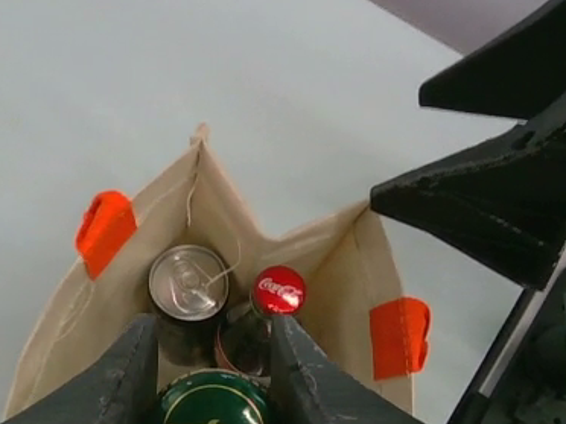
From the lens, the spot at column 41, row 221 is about 0.549 m away.
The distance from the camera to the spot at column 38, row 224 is 0.547 m.
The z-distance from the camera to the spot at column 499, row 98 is 0.325 m.
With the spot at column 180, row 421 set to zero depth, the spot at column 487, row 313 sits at 0.475 m.
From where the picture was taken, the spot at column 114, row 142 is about 0.595 m away.
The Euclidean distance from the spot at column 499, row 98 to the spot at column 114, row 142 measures 0.391 m.
